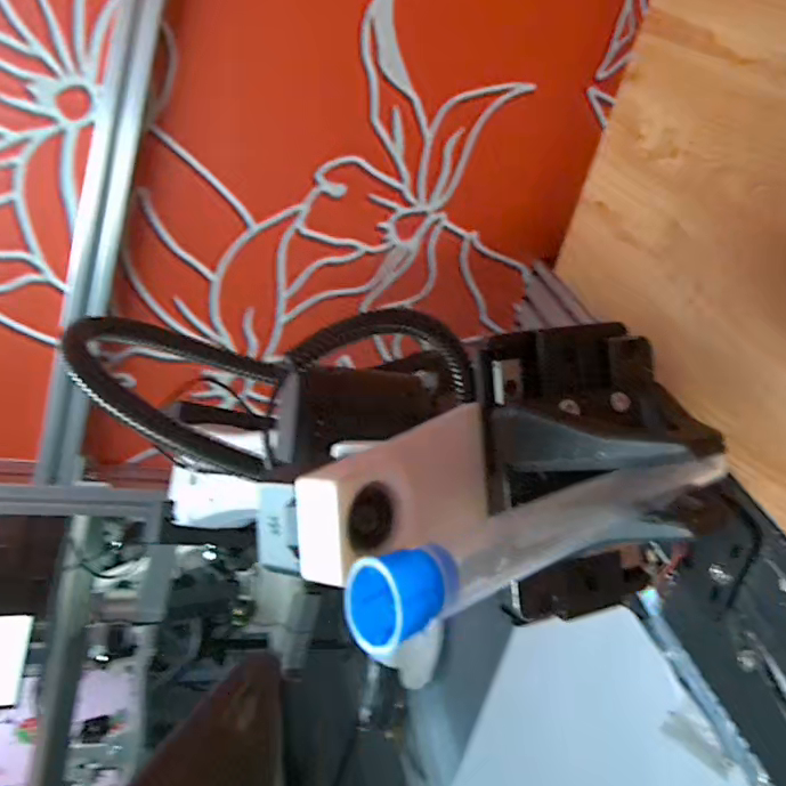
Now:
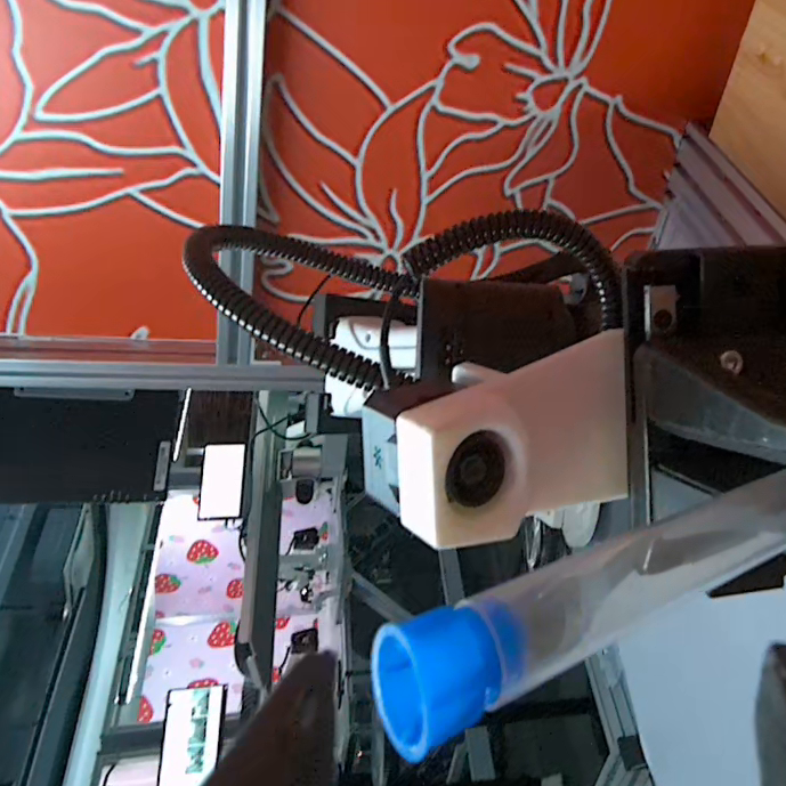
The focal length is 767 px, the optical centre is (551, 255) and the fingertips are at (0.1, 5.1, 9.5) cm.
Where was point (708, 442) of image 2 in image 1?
[557, 468]
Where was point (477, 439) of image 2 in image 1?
[371, 490]
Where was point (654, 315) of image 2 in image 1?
[503, 385]
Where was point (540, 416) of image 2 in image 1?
[419, 470]
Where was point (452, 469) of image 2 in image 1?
[352, 516]
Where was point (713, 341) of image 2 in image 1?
[553, 397]
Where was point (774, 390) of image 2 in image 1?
[604, 419]
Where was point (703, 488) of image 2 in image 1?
[554, 494]
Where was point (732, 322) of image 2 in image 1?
[566, 383]
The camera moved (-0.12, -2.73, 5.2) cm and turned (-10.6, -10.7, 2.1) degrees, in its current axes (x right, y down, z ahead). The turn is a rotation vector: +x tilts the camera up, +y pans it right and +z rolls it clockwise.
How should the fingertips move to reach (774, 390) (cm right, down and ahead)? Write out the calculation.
In image 1: (604, 419)
Lens distortion: small
Without the rotation = (604, 419) rotated by (10.6, 10.7, -2.1) degrees = (753, 272)
Parallax in y = 272 - 390 = -118 px
Pixels from centre = 272 - 255 = 17 px
Depth = (focal length × move down - pixels from centre × move ahead) / parallax = (767 × (-2.73) - 17 × 5.2) / (-118) = (-2093.91 - 88.4) / (-118) = -2182.31 / (-118) = 18.5 cm
Right of the camera ≈ 5.4 cm
Down from the camera ≈ 3.1 cm
Offset = (right, down, depth) - fingertips = (5.4, 3.1, 18.5) - (0.1, 5.1, 9.5) = (5.3, -2.0, 9.0) cm
Between the fingers? no
